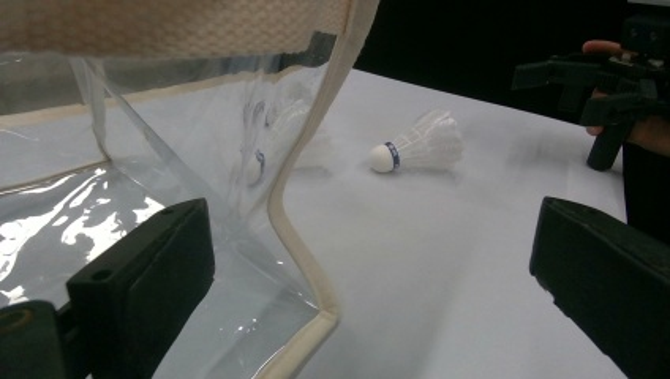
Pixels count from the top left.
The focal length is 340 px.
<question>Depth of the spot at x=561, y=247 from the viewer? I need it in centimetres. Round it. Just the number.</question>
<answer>7</answer>
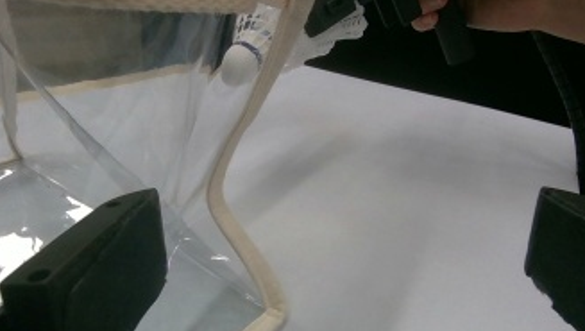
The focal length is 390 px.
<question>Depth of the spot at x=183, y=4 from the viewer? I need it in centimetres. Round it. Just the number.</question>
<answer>8</answer>
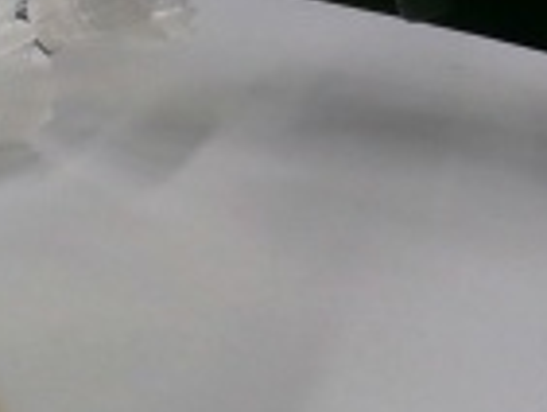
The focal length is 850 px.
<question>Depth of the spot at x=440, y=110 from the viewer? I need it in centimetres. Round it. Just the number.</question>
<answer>46</answer>
